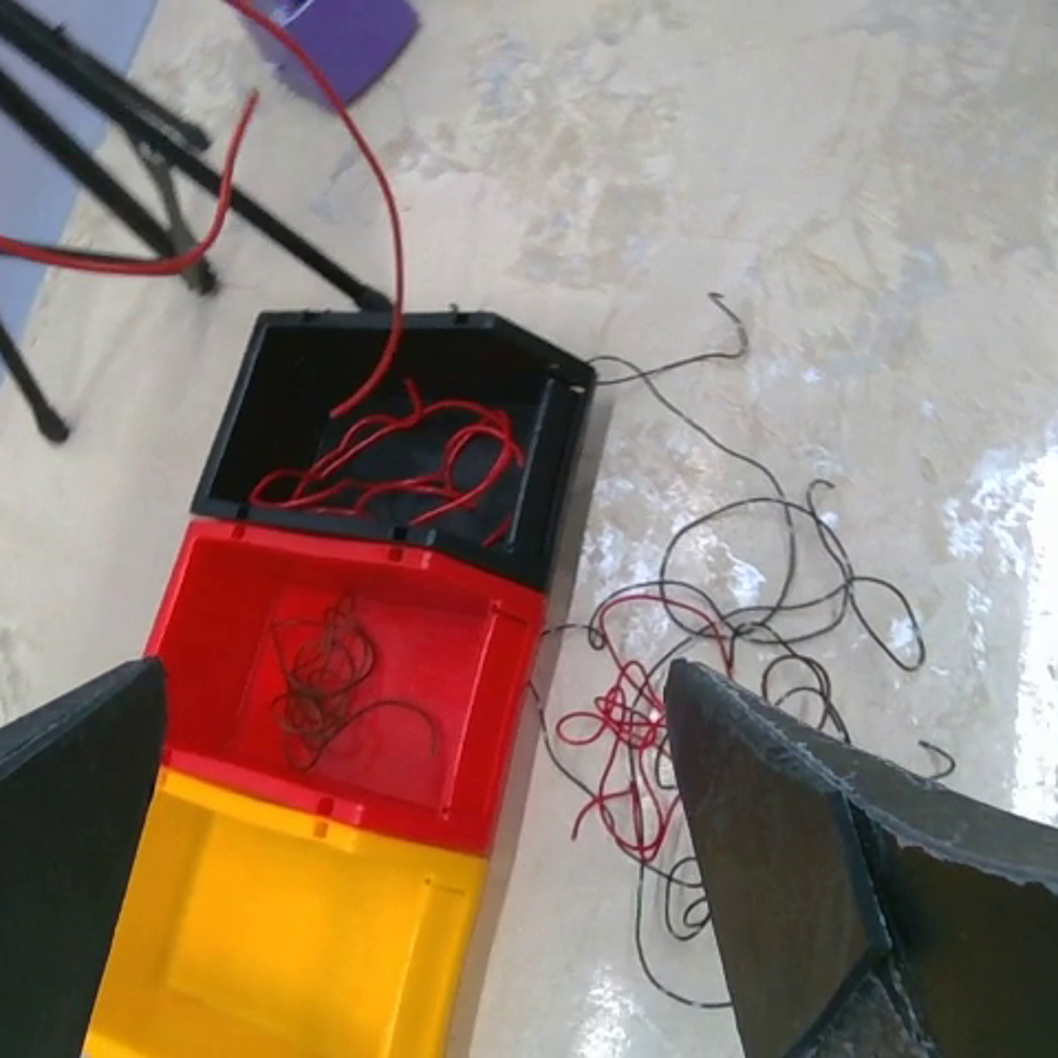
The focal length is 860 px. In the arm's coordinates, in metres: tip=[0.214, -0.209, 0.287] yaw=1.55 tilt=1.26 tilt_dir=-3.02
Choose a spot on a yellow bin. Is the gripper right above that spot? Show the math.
Yellow bin: at (281, 935)
Going straight down, the gripper lands at: (673, 807)
Error right in the picture ≈ -0.198 m
Error up in the picture ≈ -0.055 m
Picture right, in the arm's axes = (cos(yaw), sin(yaw)) = (cos(1.55), sin(1.55)) = (0.021, 1.000)
Picture up, in the arm's axes = (-sin(yaw), cos(yaw)) = (-1.000, 0.021)
Move = error right * picture right + error up * picture up = -0.198 * (0.021, 1.000) + (-0.055) * (-1.000, 0.021) = (0.051, -0.199) m
Goal = tip + move = (0.214, -0.209) + (0.051, -0.199) = (0.265, -0.408) m
Length of the move = sqrt(0.051^2 + (-0.199)^2) = 0.205 m
Lined up (within 0.02 m)? 0.205 >= 0.02, so no
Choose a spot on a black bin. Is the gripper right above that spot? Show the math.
Black bin: at (305, 358)
Going straight down, the gripper lands at: (673, 807)
Error right in the picture ≈ -0.173 m
Error up in the picture ≈ 0.243 m
Picture right, in the arm's axes = (cos(yaw), sin(yaw)) = (cos(1.55), sin(1.55)) = (0.021, 1.000)
Picture up, in the arm's axes = (-sin(yaw), cos(yaw)) = (-1.000, 0.021)
Move = error right * picture right + error up * picture up = -0.173 * (0.021, 1.000) + 0.243 * (-1.000, 0.021) = (-0.247, -0.168) m
Goal = tip + move = (0.214, -0.209) + (-0.247, -0.168) = (-0.033, -0.377) m
Length of the move = sqrt((-0.247)^2 + (-0.168)^2) = 0.299 m
Lined up (within 0.02 m)? 0.299 >= 0.02, so no
